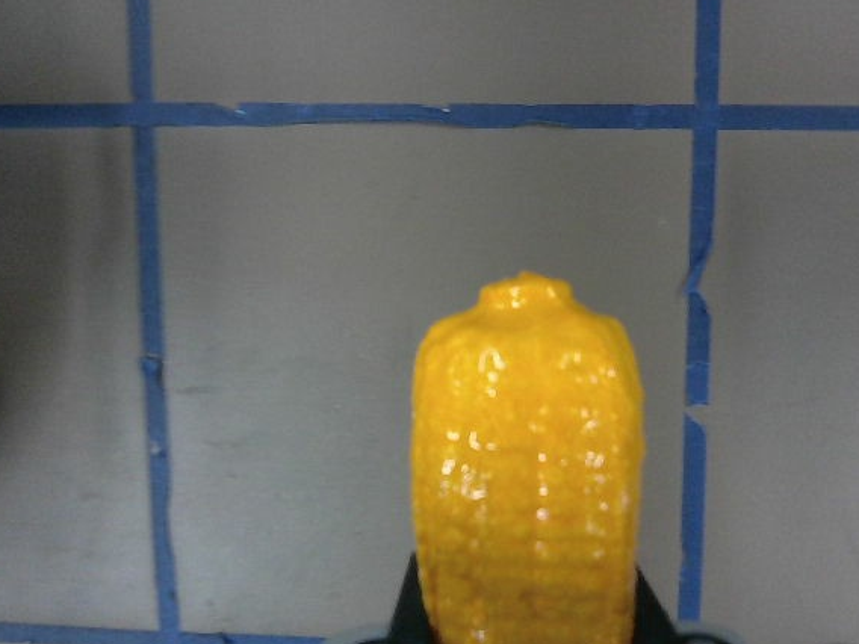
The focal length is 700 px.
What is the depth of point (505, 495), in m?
0.12
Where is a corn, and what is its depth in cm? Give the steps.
Pixel: (527, 452)
Edge pixels: (413, 487), (638, 487)
Apparent size = 638 - 413 = 225 px
Real size ≈ 4.0 cm
Depth = focal length × real size / apparent size = 700 × 4.0 / 225 = 12.4 cm
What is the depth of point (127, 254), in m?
0.30
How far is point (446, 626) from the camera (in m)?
0.12
